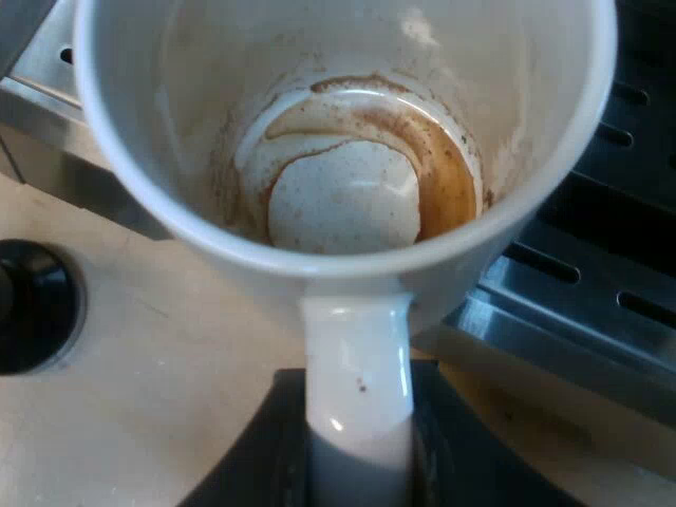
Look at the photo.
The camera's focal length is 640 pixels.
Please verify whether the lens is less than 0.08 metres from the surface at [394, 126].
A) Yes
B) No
B) No
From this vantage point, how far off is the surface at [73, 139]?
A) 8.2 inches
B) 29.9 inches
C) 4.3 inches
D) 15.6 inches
A) 8.2 inches
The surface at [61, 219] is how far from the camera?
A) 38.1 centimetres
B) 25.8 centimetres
B) 25.8 centimetres
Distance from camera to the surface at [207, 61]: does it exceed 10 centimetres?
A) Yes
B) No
A) Yes
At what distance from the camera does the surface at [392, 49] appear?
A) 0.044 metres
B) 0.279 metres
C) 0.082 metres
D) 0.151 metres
D) 0.151 metres
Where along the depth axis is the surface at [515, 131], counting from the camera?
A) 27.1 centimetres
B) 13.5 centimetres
B) 13.5 centimetres
